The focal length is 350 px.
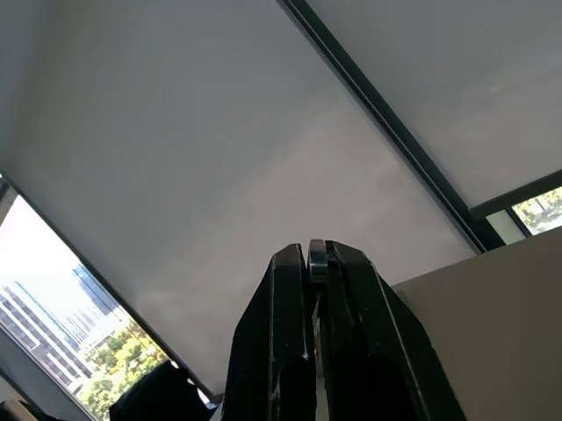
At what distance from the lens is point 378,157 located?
0.748 m

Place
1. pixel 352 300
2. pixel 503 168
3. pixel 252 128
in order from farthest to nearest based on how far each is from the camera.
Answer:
1. pixel 252 128
2. pixel 503 168
3. pixel 352 300

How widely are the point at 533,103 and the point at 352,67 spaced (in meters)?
0.303

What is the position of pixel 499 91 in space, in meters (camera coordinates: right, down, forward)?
(0.359, -0.195, 0.561)

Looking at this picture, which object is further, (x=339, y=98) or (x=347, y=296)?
(x=339, y=98)

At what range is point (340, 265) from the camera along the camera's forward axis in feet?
0.267

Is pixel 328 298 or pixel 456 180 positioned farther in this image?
pixel 456 180

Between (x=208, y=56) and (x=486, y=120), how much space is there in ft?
1.893

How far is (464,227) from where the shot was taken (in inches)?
27.79

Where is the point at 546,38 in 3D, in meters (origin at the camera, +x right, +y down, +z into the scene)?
(0.382, -0.247, 0.493)

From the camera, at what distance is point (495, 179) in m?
0.640

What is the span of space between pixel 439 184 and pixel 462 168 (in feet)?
0.166

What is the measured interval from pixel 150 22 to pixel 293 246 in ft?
2.900

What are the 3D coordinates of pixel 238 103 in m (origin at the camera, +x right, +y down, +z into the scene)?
(-0.088, -0.254, 0.815)

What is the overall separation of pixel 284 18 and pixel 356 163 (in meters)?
0.329

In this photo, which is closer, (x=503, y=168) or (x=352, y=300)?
(x=352, y=300)

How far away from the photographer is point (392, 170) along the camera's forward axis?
748mm

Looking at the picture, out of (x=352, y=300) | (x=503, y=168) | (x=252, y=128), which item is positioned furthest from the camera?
(x=252, y=128)

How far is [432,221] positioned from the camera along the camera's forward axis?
75.2 cm

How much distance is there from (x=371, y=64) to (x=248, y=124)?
0.316m

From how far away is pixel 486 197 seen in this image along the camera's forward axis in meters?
0.667

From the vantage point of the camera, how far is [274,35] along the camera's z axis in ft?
2.305

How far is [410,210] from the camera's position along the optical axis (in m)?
0.767
